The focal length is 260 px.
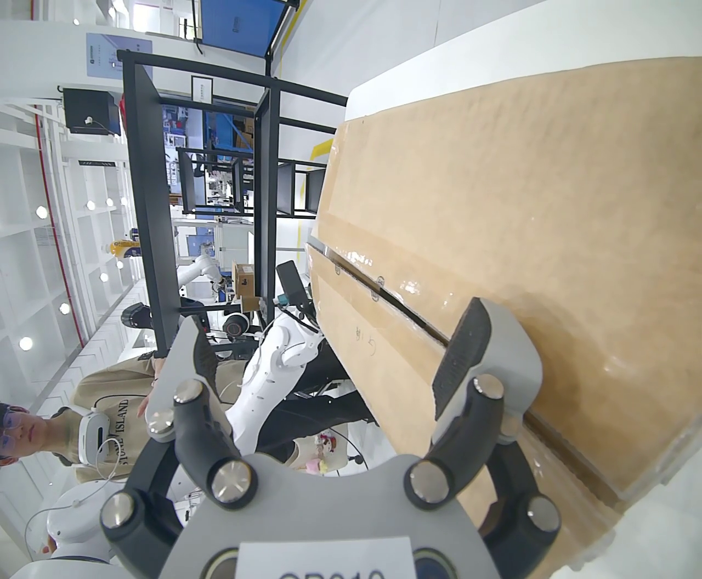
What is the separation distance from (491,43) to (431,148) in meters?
0.274

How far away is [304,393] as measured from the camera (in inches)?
40.16

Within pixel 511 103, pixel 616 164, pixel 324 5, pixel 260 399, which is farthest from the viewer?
pixel 324 5

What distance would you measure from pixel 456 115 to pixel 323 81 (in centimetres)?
259.1

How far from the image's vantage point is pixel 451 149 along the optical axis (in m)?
0.131

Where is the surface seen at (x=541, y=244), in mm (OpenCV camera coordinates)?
(73, -17, 93)

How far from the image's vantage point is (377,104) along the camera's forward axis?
0.501 m

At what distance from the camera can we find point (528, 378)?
0.072 metres

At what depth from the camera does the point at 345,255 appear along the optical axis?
0.822 feet

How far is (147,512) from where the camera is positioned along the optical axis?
0.199ft

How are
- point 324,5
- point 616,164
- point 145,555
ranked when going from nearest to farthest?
point 145,555 < point 616,164 < point 324,5

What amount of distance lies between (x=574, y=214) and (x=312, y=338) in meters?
0.462

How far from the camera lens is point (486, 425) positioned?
6.3 centimetres

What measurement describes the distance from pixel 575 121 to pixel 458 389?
10.5 cm

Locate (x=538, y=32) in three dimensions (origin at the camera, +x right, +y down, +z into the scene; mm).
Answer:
(197, -255, 229)

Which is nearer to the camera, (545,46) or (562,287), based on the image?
(562,287)

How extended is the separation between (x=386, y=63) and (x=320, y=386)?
1717mm

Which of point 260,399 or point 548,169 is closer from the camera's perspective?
point 548,169

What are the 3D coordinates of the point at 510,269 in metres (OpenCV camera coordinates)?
(0.066, -0.008, 0.101)

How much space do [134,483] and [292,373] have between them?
1.694 feet

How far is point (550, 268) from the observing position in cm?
9.0

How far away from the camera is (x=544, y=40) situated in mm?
225

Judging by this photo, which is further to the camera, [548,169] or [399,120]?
[399,120]
